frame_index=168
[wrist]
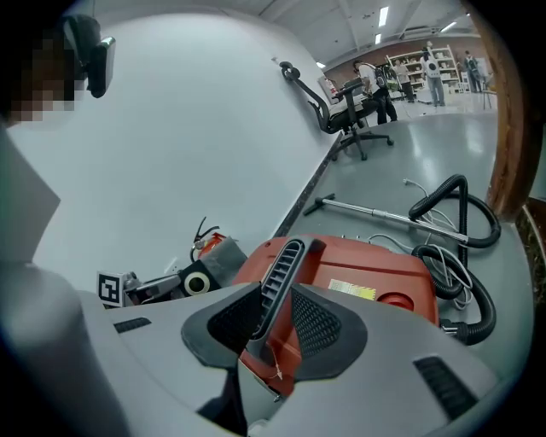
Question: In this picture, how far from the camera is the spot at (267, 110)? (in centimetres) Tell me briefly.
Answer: Around 77.7 cm.

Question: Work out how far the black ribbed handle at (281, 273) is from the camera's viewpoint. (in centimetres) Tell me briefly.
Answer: Close to 11.9 cm.

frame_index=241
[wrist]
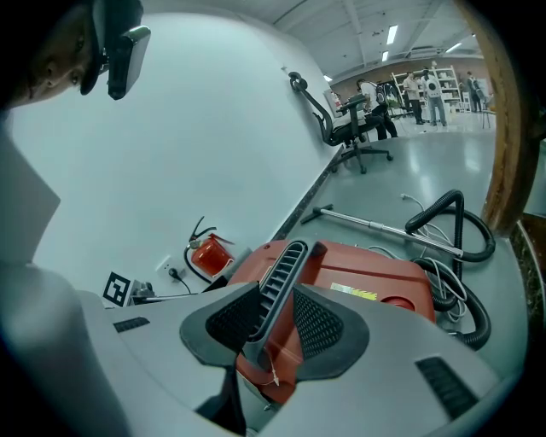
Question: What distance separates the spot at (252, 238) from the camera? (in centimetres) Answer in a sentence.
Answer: The spot at (252, 238) sits about 71.6 cm away.

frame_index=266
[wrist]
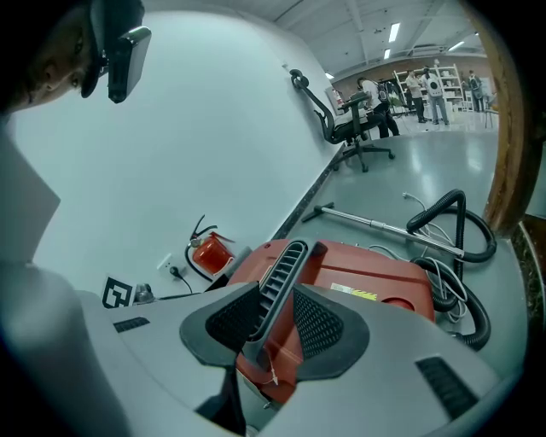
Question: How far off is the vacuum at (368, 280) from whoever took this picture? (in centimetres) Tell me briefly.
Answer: Depth: 10.2 cm.

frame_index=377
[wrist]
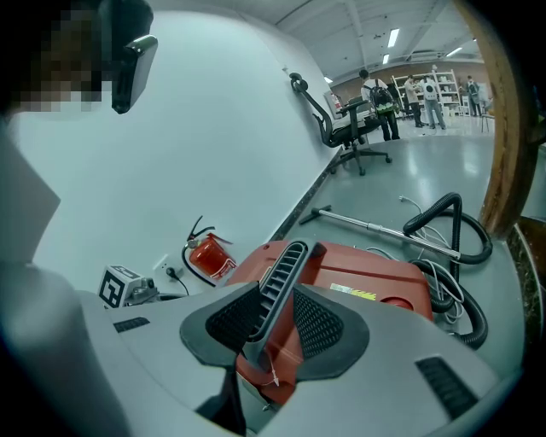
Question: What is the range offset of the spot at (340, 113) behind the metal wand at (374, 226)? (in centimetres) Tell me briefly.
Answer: Close to 63.9 cm.

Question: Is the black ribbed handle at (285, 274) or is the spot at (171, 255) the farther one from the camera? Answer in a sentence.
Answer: I think the spot at (171, 255).

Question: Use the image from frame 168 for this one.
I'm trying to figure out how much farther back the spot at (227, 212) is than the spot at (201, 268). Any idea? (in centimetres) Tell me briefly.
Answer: Close to 33.5 cm.

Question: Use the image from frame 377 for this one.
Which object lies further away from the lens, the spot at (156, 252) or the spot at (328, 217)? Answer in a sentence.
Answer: The spot at (328, 217) is the more distant one.

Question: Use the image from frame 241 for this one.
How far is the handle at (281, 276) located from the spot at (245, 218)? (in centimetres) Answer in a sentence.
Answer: I'd say 59.4 cm.

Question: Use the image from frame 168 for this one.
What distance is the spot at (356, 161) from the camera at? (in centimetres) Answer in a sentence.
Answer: I'd say 105.1 cm.

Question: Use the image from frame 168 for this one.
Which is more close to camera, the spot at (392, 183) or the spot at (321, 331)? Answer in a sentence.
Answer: The spot at (321, 331) is closer.

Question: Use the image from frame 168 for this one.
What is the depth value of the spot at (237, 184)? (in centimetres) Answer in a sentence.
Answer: The spot at (237, 184) sits about 65.0 cm away.

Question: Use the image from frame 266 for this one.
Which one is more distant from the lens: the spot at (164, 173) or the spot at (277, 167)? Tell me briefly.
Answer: Farther: the spot at (277, 167)

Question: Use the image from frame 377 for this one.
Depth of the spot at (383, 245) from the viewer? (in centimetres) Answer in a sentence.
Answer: The spot at (383, 245) sits about 48.8 cm away.

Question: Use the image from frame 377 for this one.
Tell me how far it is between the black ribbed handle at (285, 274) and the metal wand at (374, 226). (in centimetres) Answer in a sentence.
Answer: My estimate is 61.2 cm.

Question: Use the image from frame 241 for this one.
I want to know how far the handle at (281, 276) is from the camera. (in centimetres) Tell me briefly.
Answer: 11.8 cm from the camera.

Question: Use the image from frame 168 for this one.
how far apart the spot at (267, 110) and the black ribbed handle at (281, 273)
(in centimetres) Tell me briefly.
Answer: Just about 107.0 cm.

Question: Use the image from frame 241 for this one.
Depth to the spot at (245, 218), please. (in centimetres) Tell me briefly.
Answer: Around 68.7 cm.

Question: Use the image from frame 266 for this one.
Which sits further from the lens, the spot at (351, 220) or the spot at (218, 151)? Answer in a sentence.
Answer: The spot at (351, 220), it's more distant.

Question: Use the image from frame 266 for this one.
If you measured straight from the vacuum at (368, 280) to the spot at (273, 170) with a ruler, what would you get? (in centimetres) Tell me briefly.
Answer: 80.8 cm

